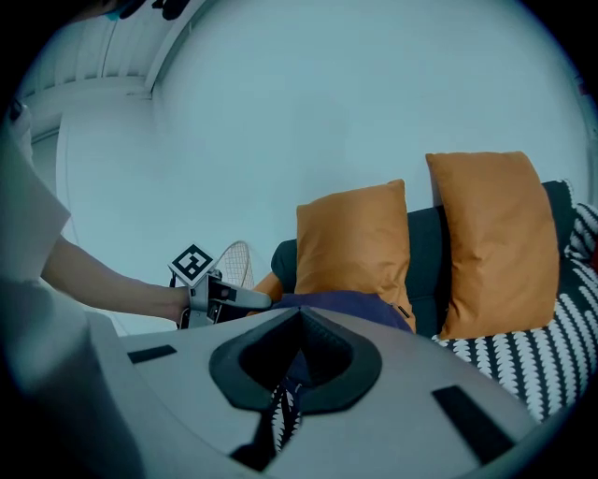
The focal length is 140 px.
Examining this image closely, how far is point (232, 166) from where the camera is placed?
688 mm

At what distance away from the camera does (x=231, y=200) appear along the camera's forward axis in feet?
2.58

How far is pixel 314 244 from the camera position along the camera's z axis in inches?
16.03

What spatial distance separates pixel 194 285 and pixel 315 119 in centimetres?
62.4

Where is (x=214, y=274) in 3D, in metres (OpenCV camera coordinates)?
(-0.152, 0.066, 0.224)

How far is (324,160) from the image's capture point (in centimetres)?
49.6

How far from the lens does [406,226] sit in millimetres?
332

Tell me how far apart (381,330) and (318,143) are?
1.913ft

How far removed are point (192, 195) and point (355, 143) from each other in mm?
1198

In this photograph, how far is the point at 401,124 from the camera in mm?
332

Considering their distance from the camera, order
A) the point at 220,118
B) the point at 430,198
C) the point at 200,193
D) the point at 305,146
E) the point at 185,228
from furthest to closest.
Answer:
the point at 185,228 → the point at 200,193 → the point at 220,118 → the point at 305,146 → the point at 430,198

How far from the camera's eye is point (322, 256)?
0.38 m

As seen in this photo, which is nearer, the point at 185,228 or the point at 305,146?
the point at 305,146

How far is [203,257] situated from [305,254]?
28.7 centimetres

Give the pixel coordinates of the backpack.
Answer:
(360, 304)

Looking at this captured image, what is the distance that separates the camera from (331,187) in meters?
0.53

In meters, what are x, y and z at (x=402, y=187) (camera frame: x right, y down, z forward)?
(0.303, -0.149, 0.355)

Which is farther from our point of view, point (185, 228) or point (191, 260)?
point (185, 228)
